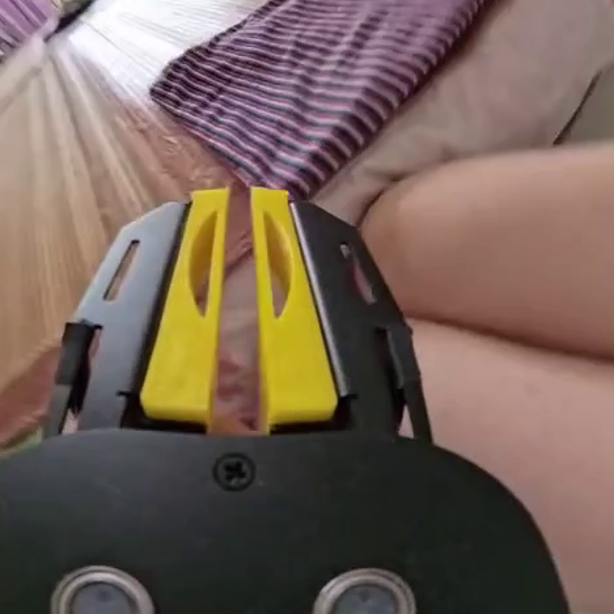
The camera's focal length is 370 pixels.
Q: Which object, the spot at x=279, y=67 or the spot at x=360, y=134, has more distance to the camera?
A: The spot at x=279, y=67 is farther.
Q: How far off is the spot at x=254, y=92 from whoever took this picture? [centimetres]
A: Depth: 32.7 centimeters.
Q: Distance of the spot at x=406, y=138 relative to the spot at x=279, y=67? [centimetres]
A: That's roughly 15.9 centimeters.
Q: Is it the case that the spot at x=257, y=109 lies farther from the camera than the spot at x=143, y=108? True or false?
A: False
Q: How far back from the lens is the spot at x=406, y=138? [centimetres]
A: Looks like 28.0 centimeters.
Q: how far between the spot at x=249, y=121 and the spot at x=257, y=109
[centimetres]
A: 1.6 centimeters or so.
Q: Taking depth into account, what's the distance between the spot at x=143, y=108 and the spot at x=360, y=134? [centimetres]
A: Just about 37.9 centimeters.
